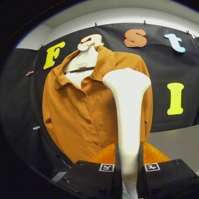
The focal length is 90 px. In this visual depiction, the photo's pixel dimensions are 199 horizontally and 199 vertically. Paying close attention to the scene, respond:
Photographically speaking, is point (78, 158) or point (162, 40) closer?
point (78, 158)

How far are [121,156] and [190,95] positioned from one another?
847 millimetres

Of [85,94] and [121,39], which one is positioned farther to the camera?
[121,39]

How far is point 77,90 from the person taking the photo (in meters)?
0.276

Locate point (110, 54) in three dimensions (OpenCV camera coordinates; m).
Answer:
(0.022, -0.158, 0.250)

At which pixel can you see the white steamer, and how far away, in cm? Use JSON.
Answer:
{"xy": [128, 110], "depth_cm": 10.9}

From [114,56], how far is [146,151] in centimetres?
28.8

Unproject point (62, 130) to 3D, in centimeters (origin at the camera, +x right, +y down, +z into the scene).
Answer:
(-15.3, 13.0, 31.6)

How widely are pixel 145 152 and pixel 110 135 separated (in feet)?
0.613

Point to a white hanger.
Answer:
[83,59]

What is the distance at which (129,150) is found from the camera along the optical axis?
0.096 m

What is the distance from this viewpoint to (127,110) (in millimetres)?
109

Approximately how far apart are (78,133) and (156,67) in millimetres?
700

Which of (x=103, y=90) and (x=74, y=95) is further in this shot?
(x=74, y=95)

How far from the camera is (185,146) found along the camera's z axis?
0.542 ft

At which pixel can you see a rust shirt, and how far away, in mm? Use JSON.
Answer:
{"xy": [75, 110], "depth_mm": 293}

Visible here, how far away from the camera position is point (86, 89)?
269mm

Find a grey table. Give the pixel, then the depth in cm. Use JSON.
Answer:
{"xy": [194, 143], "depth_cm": 14.8}

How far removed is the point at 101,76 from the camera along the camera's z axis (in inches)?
9.64

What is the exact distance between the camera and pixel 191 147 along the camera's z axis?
143mm

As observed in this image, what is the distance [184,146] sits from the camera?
0.168 metres
